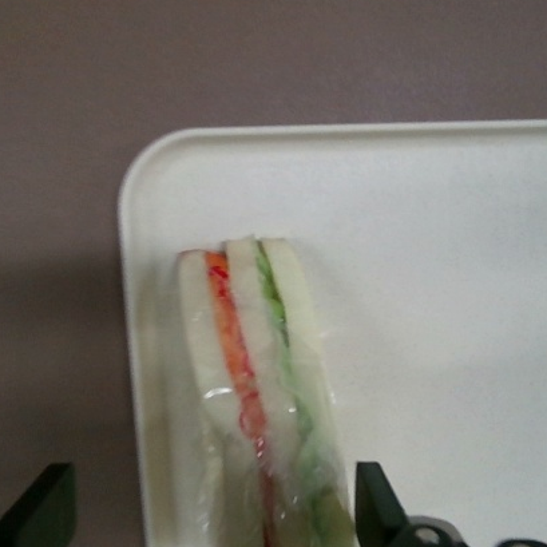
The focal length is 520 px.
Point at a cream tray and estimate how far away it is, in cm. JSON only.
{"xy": [523, 285], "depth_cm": 24.8}
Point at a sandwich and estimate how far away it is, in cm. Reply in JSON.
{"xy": [256, 379], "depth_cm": 17.0}
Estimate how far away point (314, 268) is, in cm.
23.5
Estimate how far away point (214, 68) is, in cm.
22.5
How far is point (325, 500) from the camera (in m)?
0.154
